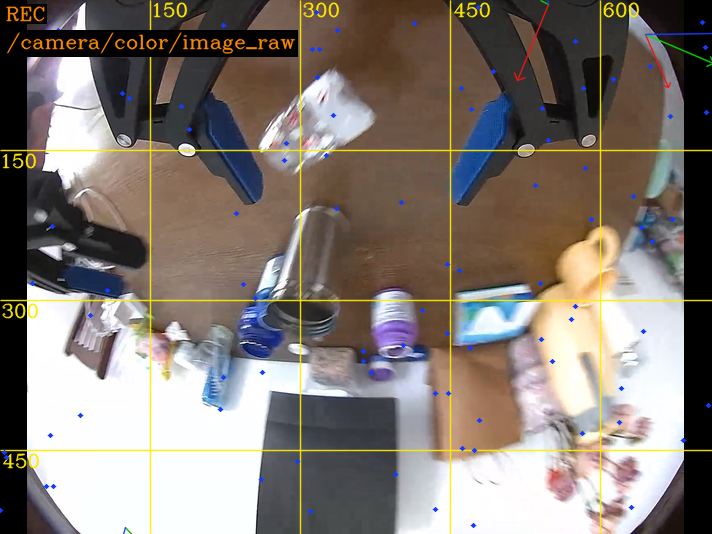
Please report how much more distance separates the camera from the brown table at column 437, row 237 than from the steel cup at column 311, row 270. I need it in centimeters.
10.6
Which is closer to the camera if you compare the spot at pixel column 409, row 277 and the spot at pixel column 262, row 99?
spot at pixel column 262, row 99
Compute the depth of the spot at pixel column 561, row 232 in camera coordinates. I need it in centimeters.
30.6
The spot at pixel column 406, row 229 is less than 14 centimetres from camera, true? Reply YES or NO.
NO.
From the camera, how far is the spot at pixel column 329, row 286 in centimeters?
22.3
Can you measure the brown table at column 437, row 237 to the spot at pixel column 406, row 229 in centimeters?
4.5
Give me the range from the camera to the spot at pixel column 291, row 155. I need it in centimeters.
19.9
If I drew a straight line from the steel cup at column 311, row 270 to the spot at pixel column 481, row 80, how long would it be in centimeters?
26.3
